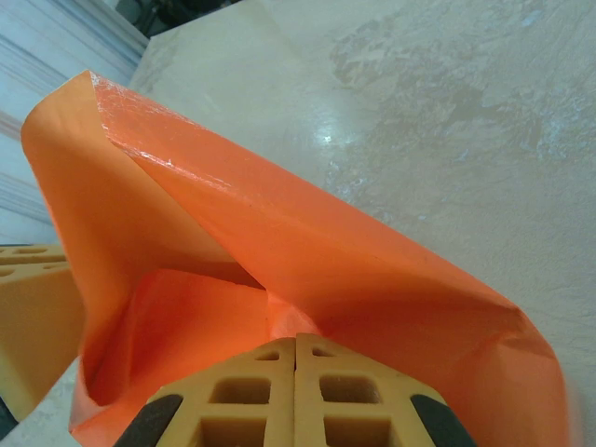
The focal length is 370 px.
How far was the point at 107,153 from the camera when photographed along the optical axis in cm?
8.7

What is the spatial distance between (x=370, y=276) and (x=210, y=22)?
0.605 m

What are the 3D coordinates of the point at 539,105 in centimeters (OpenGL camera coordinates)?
(16.2, 7.7, -24.1)

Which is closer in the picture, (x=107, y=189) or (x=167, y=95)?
(x=107, y=189)

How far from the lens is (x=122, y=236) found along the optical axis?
106 millimetres

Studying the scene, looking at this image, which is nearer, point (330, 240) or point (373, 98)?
point (330, 240)

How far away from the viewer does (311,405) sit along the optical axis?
0.199 feet

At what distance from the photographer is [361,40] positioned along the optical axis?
0.362 metres

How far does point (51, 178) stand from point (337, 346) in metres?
0.082

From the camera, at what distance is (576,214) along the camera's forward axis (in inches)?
8.12

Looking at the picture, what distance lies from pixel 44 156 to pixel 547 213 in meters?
0.245

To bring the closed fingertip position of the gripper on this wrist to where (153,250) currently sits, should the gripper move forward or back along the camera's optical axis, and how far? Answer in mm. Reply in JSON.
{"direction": "forward", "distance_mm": 19}

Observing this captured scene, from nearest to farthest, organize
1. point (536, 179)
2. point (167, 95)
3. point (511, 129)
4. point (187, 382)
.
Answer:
point (187, 382) → point (536, 179) → point (511, 129) → point (167, 95)

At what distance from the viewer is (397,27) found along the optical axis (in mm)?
341

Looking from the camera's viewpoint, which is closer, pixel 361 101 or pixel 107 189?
pixel 107 189

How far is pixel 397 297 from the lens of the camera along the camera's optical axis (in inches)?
3.44

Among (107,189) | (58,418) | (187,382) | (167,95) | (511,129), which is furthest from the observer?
(167,95)

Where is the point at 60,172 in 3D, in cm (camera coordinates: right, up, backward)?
(-5.9, 1.2, -9.1)

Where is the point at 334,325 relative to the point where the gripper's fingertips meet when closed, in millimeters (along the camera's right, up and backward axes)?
(10, 5, -9)

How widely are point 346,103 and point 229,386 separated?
30.9 centimetres

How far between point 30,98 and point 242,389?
27.38 inches

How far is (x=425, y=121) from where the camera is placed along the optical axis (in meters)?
0.285

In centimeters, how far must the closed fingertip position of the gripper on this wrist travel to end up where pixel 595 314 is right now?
17.8

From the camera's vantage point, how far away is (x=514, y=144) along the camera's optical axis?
24.0cm

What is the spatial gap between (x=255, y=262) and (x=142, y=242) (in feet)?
0.144

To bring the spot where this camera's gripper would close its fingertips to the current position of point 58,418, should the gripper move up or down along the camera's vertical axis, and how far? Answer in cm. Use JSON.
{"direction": "down", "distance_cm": 18.4}

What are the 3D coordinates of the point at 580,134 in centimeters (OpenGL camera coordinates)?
(17.3, 5.3, -22.0)
